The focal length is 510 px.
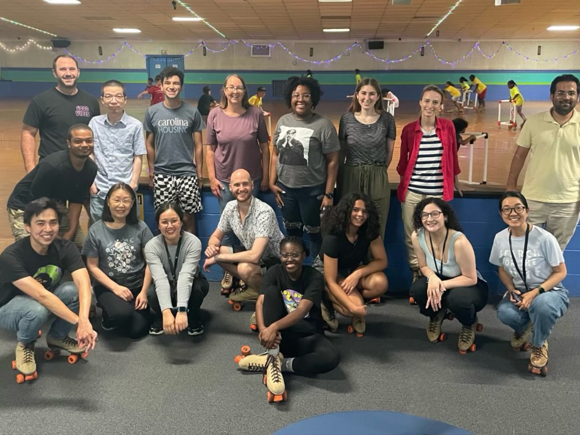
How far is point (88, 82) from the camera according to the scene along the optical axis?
878 inches

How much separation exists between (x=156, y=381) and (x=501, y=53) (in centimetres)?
2192

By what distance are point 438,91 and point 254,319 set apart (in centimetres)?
183

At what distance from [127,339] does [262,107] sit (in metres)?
12.6

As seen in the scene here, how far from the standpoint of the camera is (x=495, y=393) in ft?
8.19

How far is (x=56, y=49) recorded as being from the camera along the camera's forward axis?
22.4 m

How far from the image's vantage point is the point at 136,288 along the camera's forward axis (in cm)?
316

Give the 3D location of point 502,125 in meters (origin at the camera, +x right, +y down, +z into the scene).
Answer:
(4.75, -2.05, 11.45)

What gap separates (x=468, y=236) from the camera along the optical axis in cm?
374

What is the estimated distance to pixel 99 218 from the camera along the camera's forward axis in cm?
350

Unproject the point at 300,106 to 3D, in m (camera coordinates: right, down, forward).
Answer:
(0.06, -0.70, 3.25)

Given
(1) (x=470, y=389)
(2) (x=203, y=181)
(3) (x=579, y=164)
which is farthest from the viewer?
(2) (x=203, y=181)

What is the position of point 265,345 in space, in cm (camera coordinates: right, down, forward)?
(-13, 65, 262)

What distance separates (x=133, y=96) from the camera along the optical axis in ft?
72.6

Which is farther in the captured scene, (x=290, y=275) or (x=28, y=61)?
(x=28, y=61)

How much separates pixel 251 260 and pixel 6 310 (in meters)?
1.34

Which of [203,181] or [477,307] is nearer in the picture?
[477,307]

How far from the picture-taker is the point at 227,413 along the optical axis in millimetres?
2347

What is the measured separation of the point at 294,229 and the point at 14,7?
46.3ft

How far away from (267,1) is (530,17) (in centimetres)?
809

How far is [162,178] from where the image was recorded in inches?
140

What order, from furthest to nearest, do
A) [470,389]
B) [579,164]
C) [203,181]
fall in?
1. [203,181]
2. [579,164]
3. [470,389]

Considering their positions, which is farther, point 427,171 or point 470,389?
point 427,171
